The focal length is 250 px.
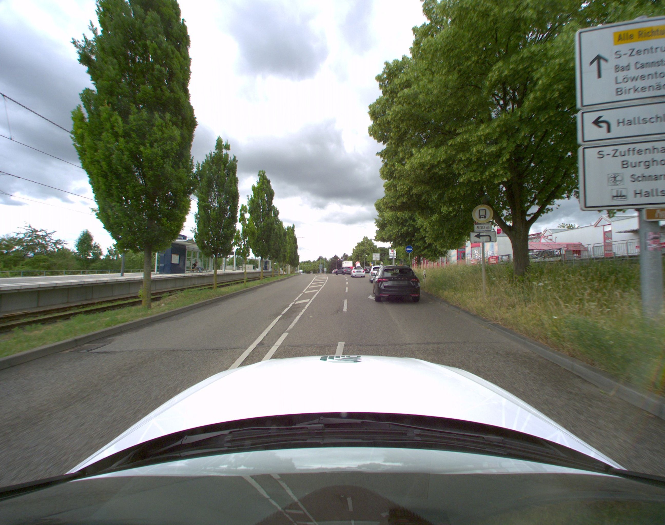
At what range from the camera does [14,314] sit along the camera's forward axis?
29.2 ft

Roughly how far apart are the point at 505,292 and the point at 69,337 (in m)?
10.3

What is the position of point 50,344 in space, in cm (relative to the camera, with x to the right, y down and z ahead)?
(-534, 154, 463)

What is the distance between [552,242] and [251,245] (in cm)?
4590

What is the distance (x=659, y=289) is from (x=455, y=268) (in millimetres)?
8500

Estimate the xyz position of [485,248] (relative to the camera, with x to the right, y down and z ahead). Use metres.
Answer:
(21.93, -1.78, 36.85)

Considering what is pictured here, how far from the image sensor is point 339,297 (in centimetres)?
1134

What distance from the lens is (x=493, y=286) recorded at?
813cm

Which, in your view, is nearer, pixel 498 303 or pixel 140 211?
pixel 498 303

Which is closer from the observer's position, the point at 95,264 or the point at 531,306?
the point at 531,306

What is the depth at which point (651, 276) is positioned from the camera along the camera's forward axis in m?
6.10

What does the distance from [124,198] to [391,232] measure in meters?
17.7

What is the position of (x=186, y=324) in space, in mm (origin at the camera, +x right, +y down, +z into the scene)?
(-3997, 1670, 6612)

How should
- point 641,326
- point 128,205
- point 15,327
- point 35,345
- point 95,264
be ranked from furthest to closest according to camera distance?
point 95,264 → point 128,205 → point 15,327 → point 35,345 → point 641,326

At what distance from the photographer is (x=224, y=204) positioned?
1394 cm

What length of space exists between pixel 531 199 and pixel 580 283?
3364mm

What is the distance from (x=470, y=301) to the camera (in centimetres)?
738

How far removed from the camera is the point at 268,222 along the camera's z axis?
952 inches

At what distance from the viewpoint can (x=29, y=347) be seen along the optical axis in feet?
14.7

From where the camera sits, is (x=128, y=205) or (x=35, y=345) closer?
(x=35, y=345)

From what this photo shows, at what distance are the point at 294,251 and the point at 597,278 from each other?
43.4 m

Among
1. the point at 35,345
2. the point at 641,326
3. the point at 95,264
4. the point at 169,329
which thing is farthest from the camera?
the point at 95,264

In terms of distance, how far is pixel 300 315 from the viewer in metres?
7.53
